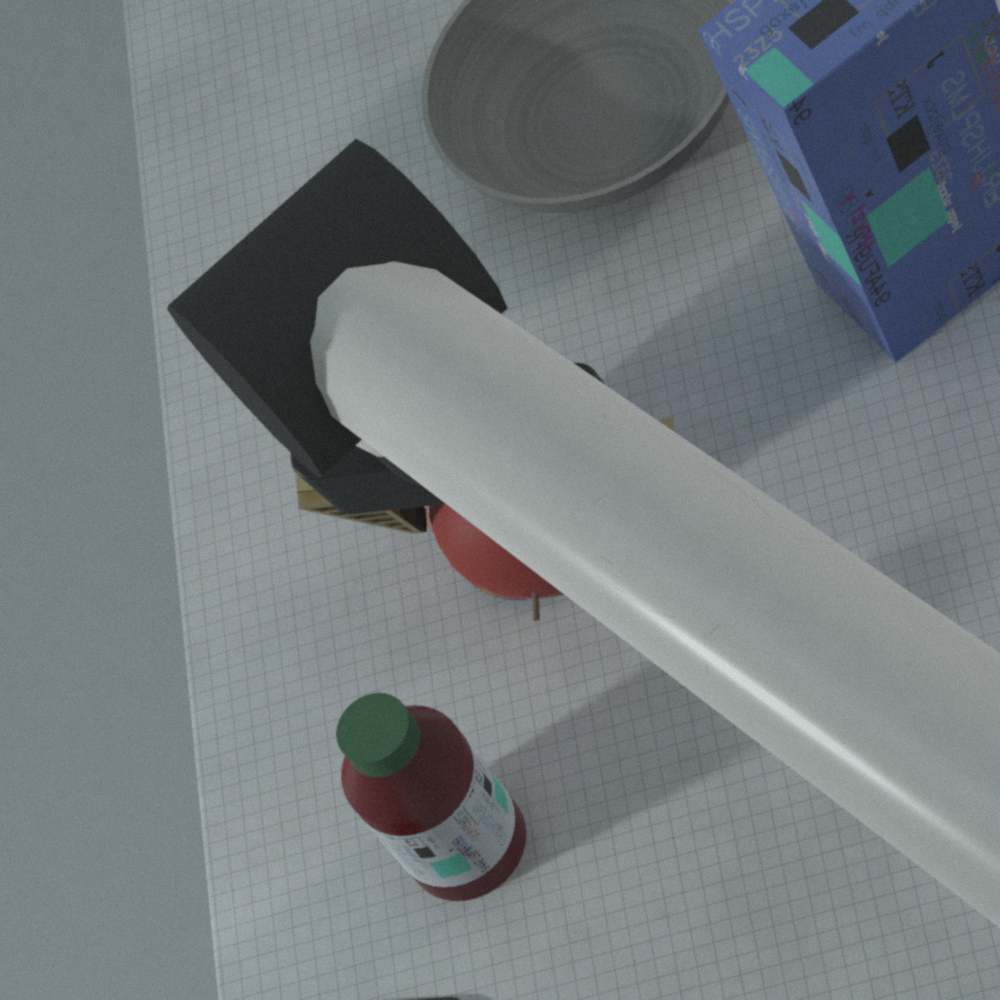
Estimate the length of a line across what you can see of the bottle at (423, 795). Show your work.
Actual span ≈ 5.1 cm
Edge pixels: (375, 834), (477, 753)
Apparent span = √((477 - 375)² + (834 - 753)²) = 130 px
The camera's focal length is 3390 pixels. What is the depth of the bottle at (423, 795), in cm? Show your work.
Distance from the camera = focal length × actual span / apparent span = 3390 × 5.1 / 130 = 133.0 cm
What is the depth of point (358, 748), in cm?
130.4
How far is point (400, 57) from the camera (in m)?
1.623
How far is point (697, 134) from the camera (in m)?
1.485
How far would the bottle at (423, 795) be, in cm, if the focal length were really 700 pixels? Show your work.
Distance from the camera = focal length × actual span / apparent span = 700 × 5.1 / 130 = 27.5 cm
